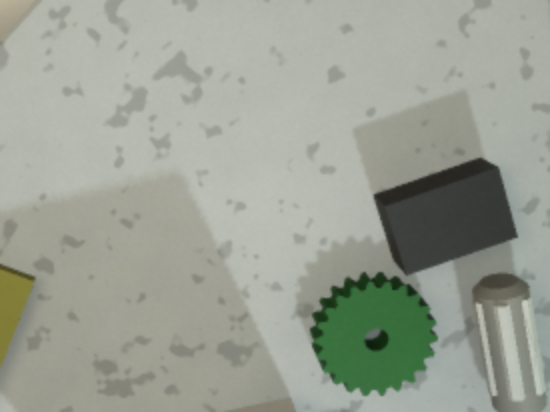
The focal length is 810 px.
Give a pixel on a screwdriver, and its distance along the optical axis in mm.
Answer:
(515, 371), 301 mm

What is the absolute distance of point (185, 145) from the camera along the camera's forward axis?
0.283 meters

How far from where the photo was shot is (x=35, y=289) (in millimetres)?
289

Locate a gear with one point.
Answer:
[379,353]

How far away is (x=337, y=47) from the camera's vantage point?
28.2 cm

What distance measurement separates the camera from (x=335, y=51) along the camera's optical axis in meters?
0.282

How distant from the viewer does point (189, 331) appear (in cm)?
30.2

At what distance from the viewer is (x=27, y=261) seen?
0.286m

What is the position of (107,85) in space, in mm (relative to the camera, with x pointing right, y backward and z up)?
(-58, -273, 42)

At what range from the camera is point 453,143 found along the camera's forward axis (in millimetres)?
297

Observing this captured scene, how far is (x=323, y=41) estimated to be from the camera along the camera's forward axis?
0.280m
